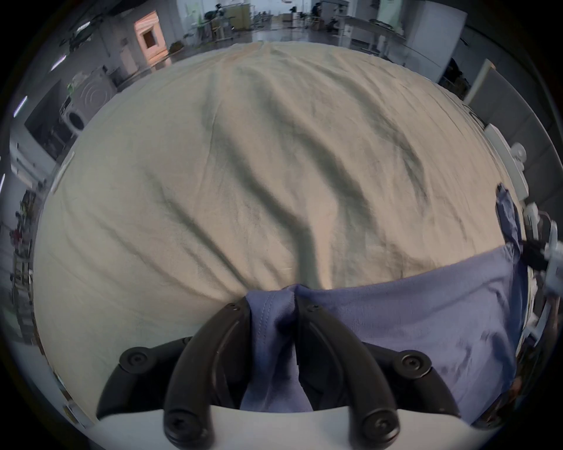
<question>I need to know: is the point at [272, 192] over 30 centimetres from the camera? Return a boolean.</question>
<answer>false</answer>
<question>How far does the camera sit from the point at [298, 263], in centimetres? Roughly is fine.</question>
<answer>10 centimetres</answer>
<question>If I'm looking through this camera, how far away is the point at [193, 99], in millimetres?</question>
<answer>174 millimetres</answer>
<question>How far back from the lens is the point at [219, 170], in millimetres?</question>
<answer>124 millimetres</answer>
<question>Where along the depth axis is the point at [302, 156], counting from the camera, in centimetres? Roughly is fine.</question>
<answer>13 centimetres</answer>
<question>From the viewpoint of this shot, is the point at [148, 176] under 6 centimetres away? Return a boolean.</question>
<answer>false</answer>
